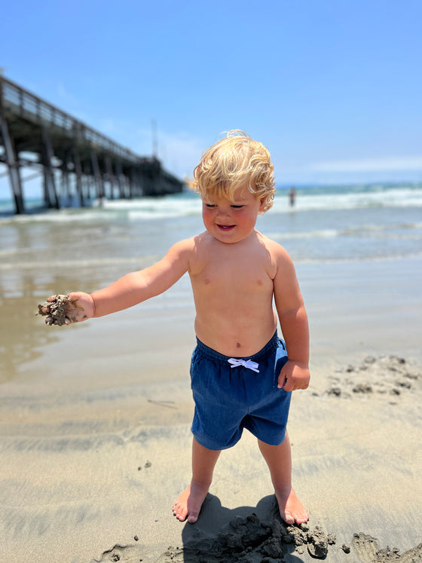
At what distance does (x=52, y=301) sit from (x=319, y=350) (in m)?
2.19

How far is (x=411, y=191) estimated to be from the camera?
117 feet

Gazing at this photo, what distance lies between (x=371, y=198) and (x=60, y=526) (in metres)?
30.5

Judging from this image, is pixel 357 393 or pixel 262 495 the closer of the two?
pixel 262 495

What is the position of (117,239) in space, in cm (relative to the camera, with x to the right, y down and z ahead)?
(-230, -104, 1012)

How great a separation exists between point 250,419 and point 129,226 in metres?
12.6

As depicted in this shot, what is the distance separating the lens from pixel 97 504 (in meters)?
1.67

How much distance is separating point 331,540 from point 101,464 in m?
1.03

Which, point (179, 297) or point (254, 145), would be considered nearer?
point (254, 145)

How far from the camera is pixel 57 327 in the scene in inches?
141

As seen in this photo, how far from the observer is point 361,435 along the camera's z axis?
203cm

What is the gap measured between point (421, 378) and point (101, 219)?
50.7ft

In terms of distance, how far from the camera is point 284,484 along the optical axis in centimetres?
167

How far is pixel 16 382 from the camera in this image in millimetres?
2604

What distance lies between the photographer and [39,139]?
788 inches

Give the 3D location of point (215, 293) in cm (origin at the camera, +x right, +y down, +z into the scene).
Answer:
(2, 4, 148)

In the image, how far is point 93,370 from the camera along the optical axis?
2.79 m

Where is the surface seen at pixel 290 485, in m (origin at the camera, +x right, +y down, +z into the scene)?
(0.32, 0.83, 1.67)

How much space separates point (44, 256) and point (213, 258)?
267 inches

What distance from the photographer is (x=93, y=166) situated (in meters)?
27.1

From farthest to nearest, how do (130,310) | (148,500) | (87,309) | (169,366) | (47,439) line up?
1. (130,310)
2. (169,366)
3. (47,439)
4. (148,500)
5. (87,309)

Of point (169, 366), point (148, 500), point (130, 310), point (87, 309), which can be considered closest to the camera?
point (87, 309)

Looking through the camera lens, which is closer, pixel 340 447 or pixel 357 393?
pixel 340 447
